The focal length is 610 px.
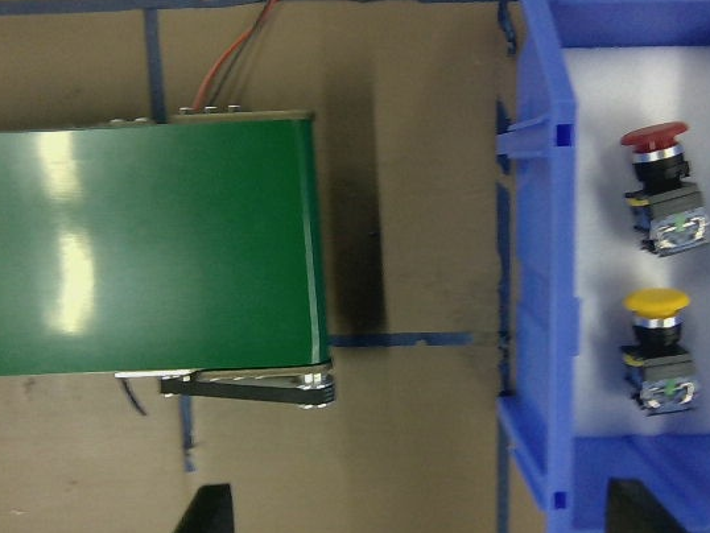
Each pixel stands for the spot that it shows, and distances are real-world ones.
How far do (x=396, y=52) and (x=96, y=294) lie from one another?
255 millimetres

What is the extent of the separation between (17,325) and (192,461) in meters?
0.17

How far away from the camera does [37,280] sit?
37.9cm

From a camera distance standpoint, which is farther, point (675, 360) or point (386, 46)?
point (386, 46)

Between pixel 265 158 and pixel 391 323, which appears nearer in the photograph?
pixel 265 158

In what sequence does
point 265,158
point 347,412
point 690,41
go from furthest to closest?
point 347,412 → point 690,41 → point 265,158

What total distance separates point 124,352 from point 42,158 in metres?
0.13

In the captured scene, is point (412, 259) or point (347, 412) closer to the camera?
point (412, 259)

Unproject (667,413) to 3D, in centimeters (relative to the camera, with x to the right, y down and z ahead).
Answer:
(20.8, 9.8, 40.2)

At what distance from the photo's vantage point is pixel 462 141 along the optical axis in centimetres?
43.6

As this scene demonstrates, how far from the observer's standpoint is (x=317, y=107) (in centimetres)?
43.3

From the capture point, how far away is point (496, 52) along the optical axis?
1.396 feet

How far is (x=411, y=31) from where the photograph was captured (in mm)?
425

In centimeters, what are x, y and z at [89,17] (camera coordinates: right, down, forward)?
(-18.5, -17.3, 43.2)

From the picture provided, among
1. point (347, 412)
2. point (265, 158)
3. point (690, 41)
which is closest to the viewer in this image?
point (265, 158)

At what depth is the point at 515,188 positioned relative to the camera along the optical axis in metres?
0.41

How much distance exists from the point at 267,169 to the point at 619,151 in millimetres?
232

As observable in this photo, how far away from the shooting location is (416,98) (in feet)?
1.42

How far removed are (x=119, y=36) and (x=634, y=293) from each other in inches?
15.68

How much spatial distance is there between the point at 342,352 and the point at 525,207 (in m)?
0.17

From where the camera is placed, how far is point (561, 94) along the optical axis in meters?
0.30

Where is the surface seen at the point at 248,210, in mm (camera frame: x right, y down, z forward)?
(-63, -33, 368)

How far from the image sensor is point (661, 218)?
38.3 cm
